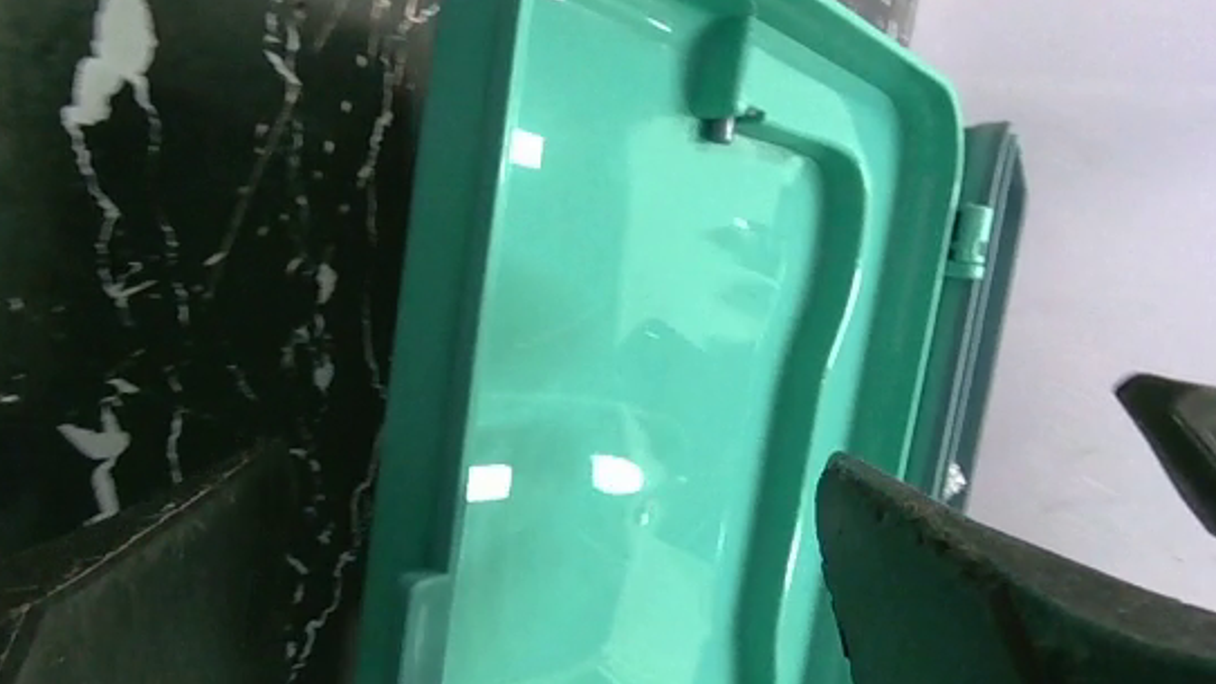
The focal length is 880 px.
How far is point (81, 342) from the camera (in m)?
0.154
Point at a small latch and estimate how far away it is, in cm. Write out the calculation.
Location: (972, 218)
Endpoints: (964, 276), (976, 205)
Span in pixels = √((976 − 964)² + (276 − 205)²) = 72 px
Actual span ≈ 1.8 cm
Distance = focal length × actual span ÷ span in pixels = 880 × 1.8 ÷ 72 = 22.0 cm
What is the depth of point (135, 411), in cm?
16.6
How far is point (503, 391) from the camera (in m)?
0.145
